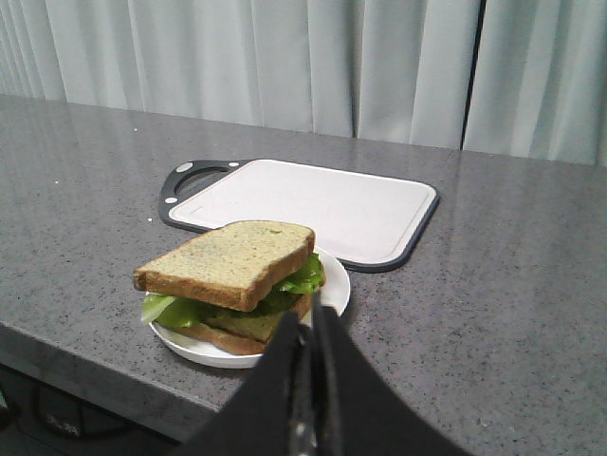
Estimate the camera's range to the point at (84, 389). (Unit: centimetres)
40.0
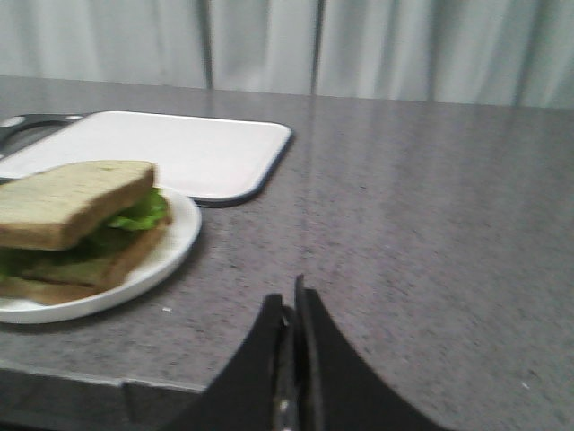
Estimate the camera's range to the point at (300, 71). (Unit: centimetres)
78.1
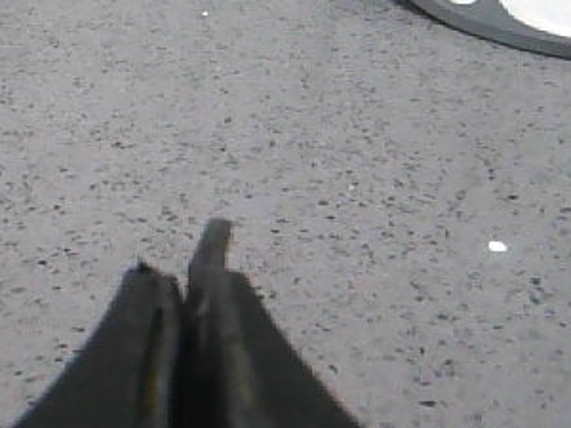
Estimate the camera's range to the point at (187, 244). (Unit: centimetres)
24.9
